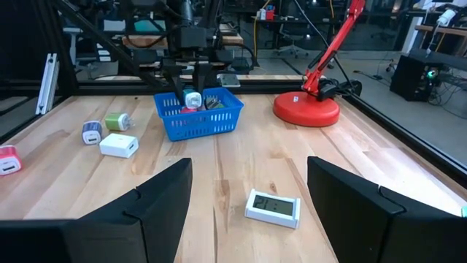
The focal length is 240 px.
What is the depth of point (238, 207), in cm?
30.0
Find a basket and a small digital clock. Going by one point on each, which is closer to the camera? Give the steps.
Basket: pixel (209, 121), depth ≈ 42.9 cm
Small digital clock: pixel (273, 209), depth ≈ 28.0 cm
Depths: 28.0 < 42.9
Closer: small digital clock
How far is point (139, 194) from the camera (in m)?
0.07
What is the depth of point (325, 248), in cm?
25.3
